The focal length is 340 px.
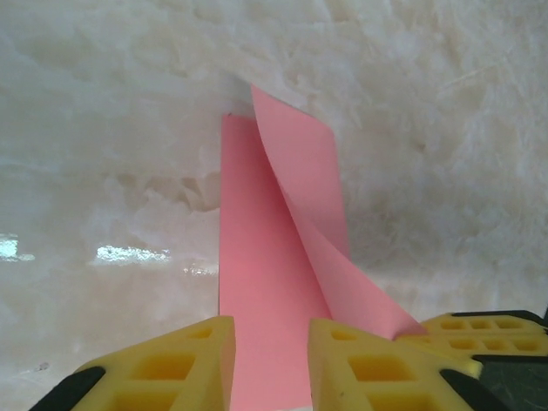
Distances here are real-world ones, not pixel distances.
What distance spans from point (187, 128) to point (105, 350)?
0.135m

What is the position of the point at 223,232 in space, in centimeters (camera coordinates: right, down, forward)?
(-3.2, 1.8, 22.0)

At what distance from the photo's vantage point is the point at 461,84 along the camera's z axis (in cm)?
38.1

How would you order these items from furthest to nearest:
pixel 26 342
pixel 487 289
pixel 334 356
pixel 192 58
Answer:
1. pixel 487 289
2. pixel 192 58
3. pixel 26 342
4. pixel 334 356

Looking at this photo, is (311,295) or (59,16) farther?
(311,295)

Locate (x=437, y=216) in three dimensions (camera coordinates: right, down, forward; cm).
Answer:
(16.1, 1.1, 33.7)

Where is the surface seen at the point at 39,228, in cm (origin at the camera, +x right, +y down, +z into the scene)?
(-11.8, 1.2, 16.9)

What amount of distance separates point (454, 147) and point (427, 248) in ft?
0.387

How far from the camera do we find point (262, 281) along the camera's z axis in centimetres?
23.1

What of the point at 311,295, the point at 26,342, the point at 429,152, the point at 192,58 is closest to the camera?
the point at 26,342

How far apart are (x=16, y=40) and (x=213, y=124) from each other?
0.110 meters

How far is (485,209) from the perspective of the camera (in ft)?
1.262

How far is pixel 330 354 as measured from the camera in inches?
2.74

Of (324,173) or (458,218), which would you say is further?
(458,218)

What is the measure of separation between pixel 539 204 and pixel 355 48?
1.154 feet

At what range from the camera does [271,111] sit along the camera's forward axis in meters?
0.246

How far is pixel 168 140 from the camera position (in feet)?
0.678

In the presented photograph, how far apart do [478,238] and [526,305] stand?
0.127 meters

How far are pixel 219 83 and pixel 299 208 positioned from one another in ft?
0.335

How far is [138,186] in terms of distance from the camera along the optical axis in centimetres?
19.6

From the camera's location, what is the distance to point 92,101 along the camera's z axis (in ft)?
0.613

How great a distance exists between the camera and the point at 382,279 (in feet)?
0.953
